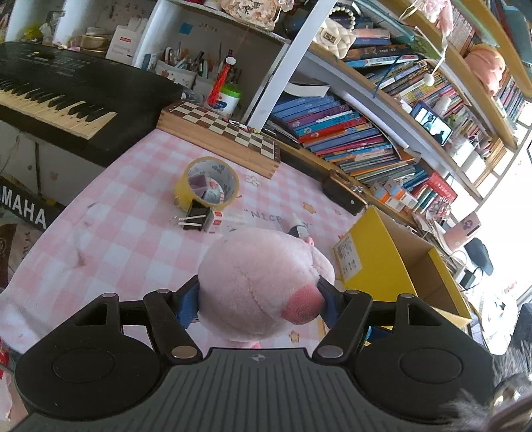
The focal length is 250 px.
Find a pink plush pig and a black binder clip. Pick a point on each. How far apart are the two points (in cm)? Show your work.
Pink plush pig: at (262, 282), depth ≈ 11.4 cm
Black binder clip: at (199, 217), depth ≈ 32.6 cm
Difference in the image plane ≈ 8.5 cm
Depth difference = 32.6 − 11.4 = 21.2 cm
Total distance = √(difference in the image plane² + depth difference²) = √(8.5² + 21.2²) = 22.8 cm
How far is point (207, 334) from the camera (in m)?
0.238
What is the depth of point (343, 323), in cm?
7.5
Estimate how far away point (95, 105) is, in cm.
41.3
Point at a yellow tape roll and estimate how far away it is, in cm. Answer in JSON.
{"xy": [207, 187], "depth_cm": 35.2}
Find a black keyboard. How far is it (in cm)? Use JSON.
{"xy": [63, 96], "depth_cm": 38.1}
